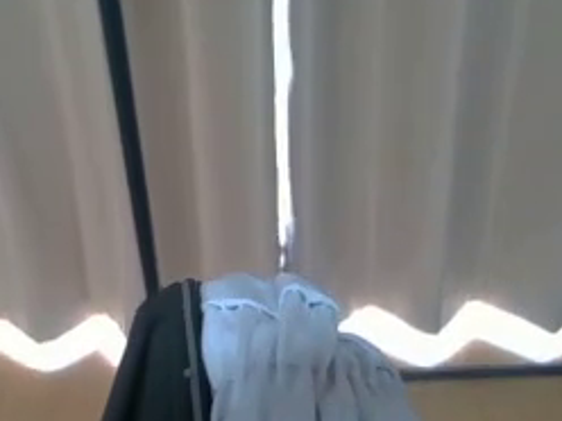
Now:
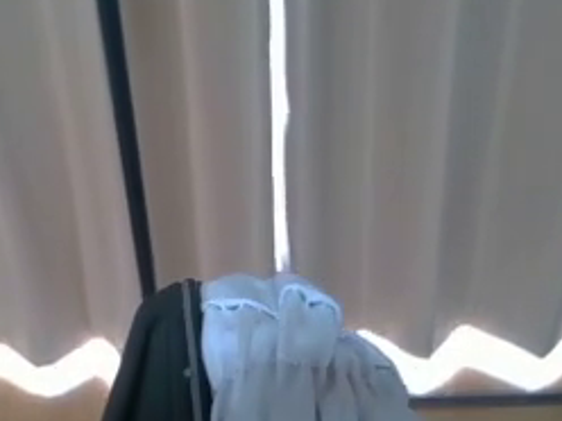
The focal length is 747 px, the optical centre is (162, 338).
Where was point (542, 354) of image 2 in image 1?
[554, 329]
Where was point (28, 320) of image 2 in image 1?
[27, 296]
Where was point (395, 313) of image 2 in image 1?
[402, 288]
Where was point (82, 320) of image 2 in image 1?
[82, 294]
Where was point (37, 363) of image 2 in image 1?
[37, 339]
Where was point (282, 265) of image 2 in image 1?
[286, 235]
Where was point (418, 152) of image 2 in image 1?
[427, 115]
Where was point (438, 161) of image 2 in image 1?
[448, 124]
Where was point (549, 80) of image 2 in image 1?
out of view
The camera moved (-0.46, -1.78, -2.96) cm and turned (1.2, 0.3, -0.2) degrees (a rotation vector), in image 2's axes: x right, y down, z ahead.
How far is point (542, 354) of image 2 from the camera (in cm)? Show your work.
In image 1: (554, 329)
Lens distortion: small
Without the rotation = (554, 329) rotated by (-1.2, -0.3, 0.2) degrees = (549, 346)
Disparity in y = 346 - 354 = -8 px, too small to triangulate
Depth by eye ~ 120.5 cm
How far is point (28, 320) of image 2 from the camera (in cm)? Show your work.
In image 1: (27, 296)
Lens distortion: small
Without the rotation = (27, 296) rotated by (-1.2, -0.3, 0.2) degrees = (23, 311)
Disparity in y = 311 - 320 = -9 px, too small to triangulate
Depth by eye ~ 128.7 cm
